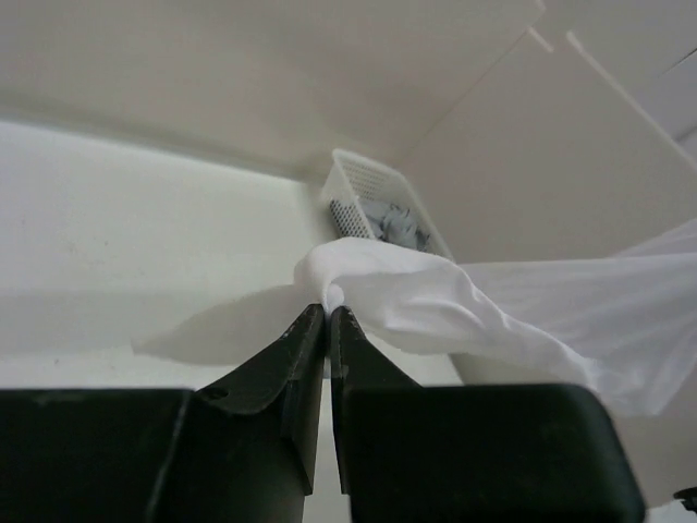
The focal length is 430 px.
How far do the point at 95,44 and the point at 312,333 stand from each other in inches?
25.18

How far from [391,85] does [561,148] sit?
0.35 metres

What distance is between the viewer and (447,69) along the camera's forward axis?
33.76 inches

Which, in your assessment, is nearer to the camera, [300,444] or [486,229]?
[300,444]

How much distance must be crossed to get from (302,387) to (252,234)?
67.8 centimetres

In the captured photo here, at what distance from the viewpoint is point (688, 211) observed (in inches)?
26.15

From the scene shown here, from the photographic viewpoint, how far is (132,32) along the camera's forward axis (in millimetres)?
570

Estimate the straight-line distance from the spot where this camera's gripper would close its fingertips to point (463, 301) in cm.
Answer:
8.7

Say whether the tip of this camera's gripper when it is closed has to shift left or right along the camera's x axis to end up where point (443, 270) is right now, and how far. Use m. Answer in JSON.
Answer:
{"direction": "right", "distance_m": 0.054}

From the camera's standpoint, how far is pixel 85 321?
1.597ft

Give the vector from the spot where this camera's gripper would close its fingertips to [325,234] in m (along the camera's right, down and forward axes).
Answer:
(-0.027, -0.085, 0.741)

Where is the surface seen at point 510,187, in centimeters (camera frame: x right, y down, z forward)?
(35.3, -16.5, 87.8)

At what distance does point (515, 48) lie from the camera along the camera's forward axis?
34.05 inches

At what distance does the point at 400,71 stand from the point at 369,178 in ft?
0.84

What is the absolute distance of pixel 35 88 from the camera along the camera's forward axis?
58.7cm

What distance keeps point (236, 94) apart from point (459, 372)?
70.7 cm

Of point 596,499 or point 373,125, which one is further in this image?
point 373,125

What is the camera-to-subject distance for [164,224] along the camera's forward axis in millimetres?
641

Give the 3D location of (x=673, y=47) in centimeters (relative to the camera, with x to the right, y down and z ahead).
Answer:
(85.3, -56.3, 107.8)

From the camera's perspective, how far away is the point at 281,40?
666mm

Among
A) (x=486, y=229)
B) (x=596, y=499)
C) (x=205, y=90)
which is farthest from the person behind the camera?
(x=486, y=229)

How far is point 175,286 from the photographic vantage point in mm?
590

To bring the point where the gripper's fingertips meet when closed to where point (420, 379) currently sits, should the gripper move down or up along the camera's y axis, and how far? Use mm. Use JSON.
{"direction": "down", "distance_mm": 198}

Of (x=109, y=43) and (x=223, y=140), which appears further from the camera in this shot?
(x=223, y=140)

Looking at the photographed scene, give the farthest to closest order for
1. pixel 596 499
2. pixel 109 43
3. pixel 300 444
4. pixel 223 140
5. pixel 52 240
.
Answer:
pixel 223 140 → pixel 109 43 → pixel 52 240 → pixel 300 444 → pixel 596 499

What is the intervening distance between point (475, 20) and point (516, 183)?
1.047ft

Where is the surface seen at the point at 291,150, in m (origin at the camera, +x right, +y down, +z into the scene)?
(-0.104, -0.247, 0.898)
